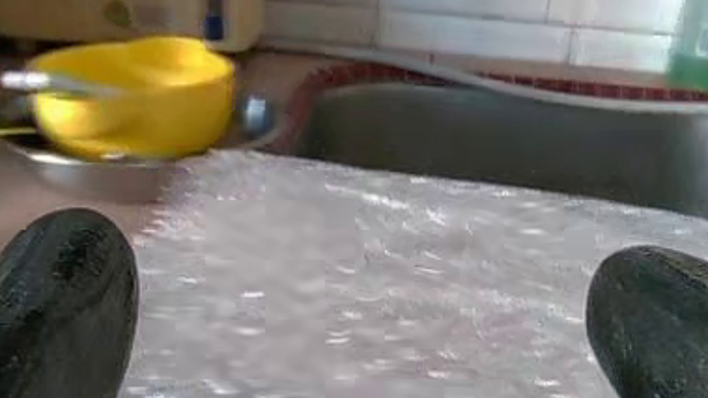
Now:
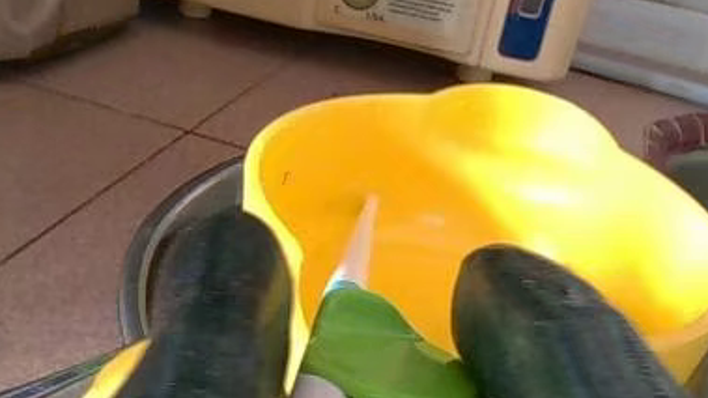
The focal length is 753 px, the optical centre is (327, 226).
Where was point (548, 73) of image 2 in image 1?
[235, 47]
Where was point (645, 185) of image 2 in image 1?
[213, 63]
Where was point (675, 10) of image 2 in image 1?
[338, 7]
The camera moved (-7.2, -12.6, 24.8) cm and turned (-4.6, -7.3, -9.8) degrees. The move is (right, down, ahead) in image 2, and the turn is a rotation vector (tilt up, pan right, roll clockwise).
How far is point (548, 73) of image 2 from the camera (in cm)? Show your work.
Match in image 1: (235, 47)
Lens distortion: small
Corrected for the turn = (235, 47) rotated by (4.6, 7.3, 9.8) degrees = (368, -22)
Parallax in x = 368 - 548 = -180 px
Pixels from centre = 368 - 327 = 41 px
Depth = (focal length * move right - pixels from centre * move ahead) / parallax = (753 * (-7.2) - 41 * 24.8) / (-180) = (-5421.6 - 1016.8) / (-180) = -6438.4 / (-180) = 35.8 cm
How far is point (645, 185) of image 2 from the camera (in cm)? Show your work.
Match in image 1: (213, 63)
Lens distortion: small
Corrected for the turn = (213, 63) rotated by (4.6, 7.3, 9.8) degrees = (343, -9)
Parallax in x = 343 - 645 = -302 px
Pixels from centre = 343 - 327 = 16 px
Depth = (focal length * move right - pixels from centre * move ahead) / parallax = (753 * (-7.2) - 16 * 24.8) / (-302) = (-5421.6 - 396.8) / (-302) = -5818.4 / (-302) = 19.3 cm
